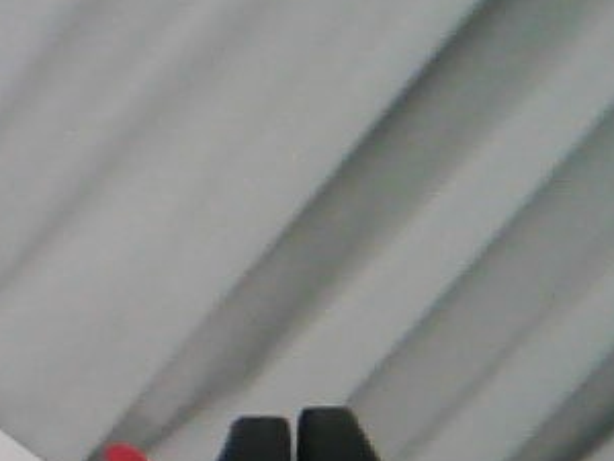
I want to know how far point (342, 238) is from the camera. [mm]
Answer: Around 641 mm.
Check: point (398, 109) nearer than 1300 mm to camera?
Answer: yes
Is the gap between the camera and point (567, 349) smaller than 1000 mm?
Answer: yes
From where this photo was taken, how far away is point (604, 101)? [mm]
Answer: The camera is 617 mm from point (604, 101).
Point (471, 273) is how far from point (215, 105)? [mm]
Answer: The distance is about 206 mm.
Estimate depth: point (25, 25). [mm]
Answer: Maybe 600 mm.
